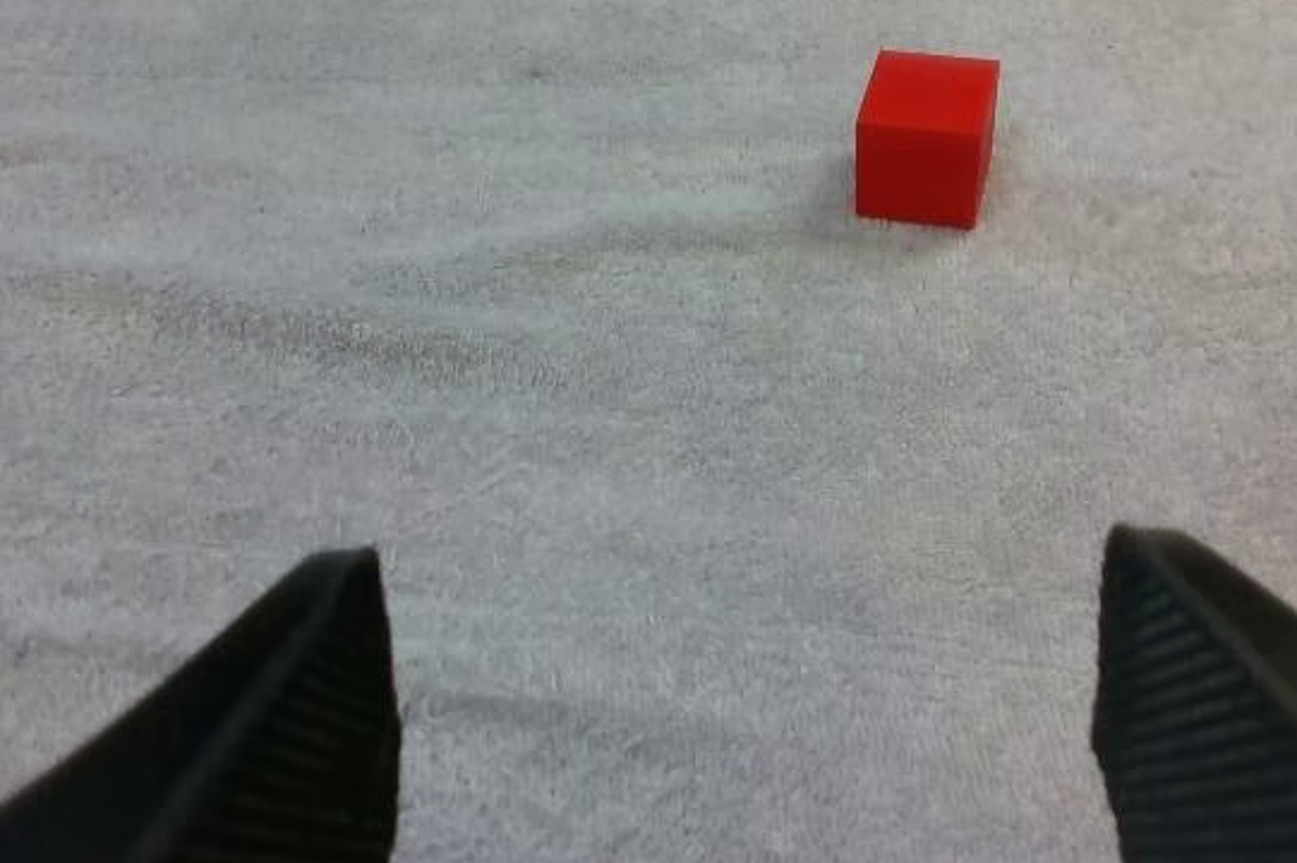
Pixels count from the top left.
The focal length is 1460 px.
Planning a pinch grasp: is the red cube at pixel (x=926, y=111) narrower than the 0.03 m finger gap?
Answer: nope
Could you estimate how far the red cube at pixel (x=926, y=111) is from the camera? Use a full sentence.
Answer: The range from the camera to the red cube at pixel (x=926, y=111) is 46.3 cm.
